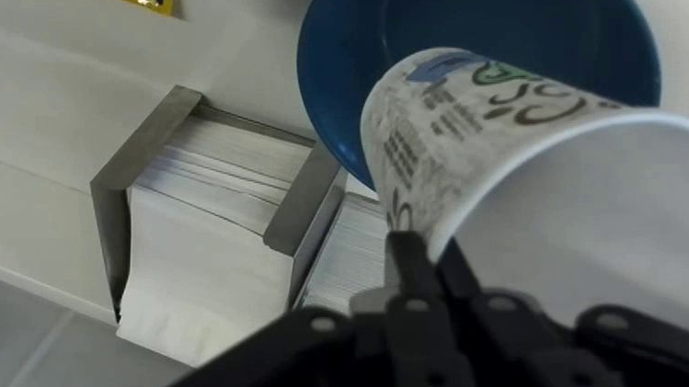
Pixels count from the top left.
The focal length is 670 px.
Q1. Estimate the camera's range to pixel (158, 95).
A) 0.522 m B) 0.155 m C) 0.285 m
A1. A

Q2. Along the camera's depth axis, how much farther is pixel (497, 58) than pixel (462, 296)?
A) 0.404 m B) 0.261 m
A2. B

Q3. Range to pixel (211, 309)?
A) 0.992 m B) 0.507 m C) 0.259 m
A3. B

